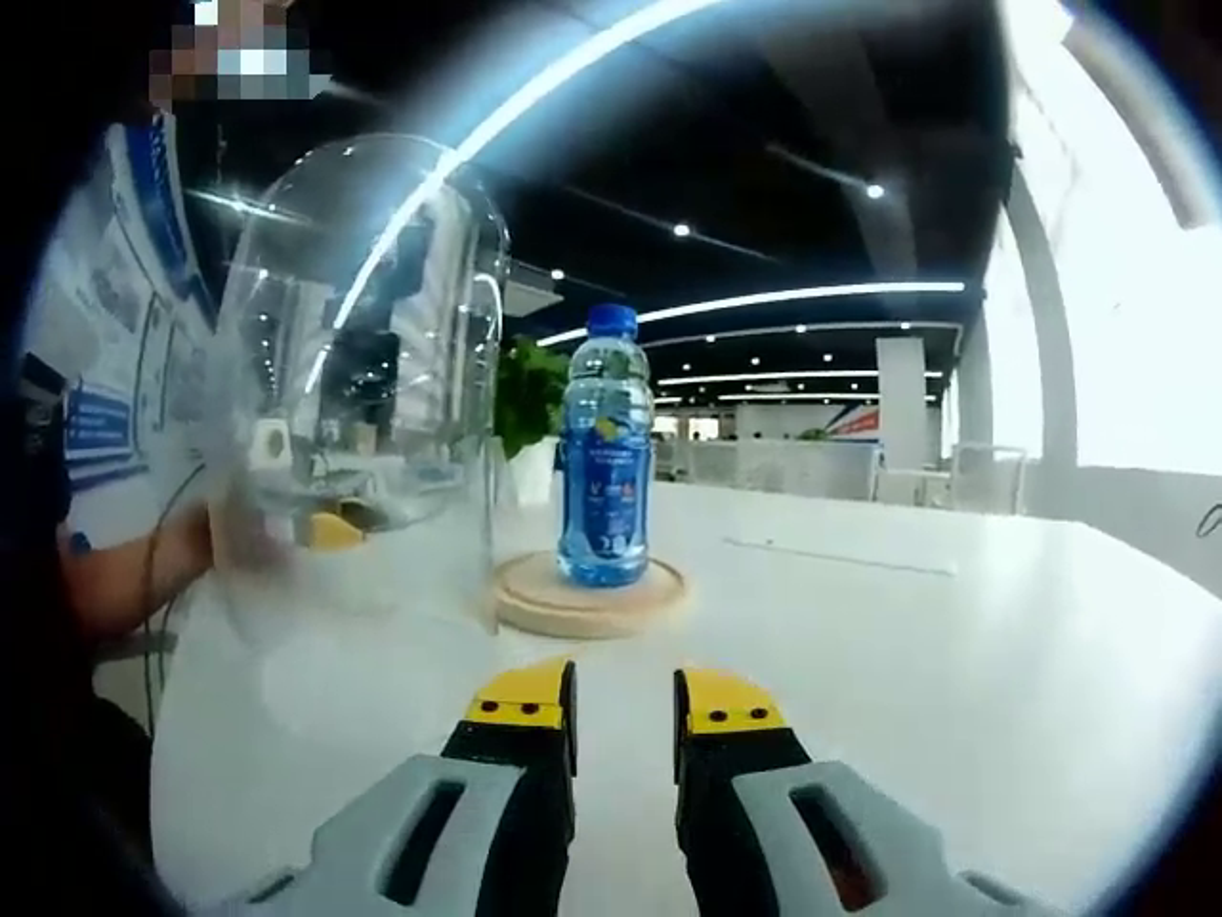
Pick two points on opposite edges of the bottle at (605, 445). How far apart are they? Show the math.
Real size: about 6.2 cm
Opposite edges: (563, 445), (650, 447)
Apparent size = sqrt((650 - 563)^2 + (447 - 445)^2) = 87 px
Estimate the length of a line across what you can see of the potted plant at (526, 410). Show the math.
Real size: about 27.0 cm
Opposite edges: (514, 492), (536, 345)
Apparent size = sqrt((536 - 514)^2 + (492 - 345)^2) = 149 px
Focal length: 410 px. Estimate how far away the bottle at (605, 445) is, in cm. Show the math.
Distance = focal length * real size / apparent size = 410 * 6.2 / 87 = 29.2 cm
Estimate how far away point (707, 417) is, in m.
4.914
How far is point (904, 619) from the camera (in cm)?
23.6
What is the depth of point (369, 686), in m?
0.149
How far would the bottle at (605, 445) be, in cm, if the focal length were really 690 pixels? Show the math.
Distance = focal length * real size / apparent size = 690 * 6.2 / 87 = 49.2 cm
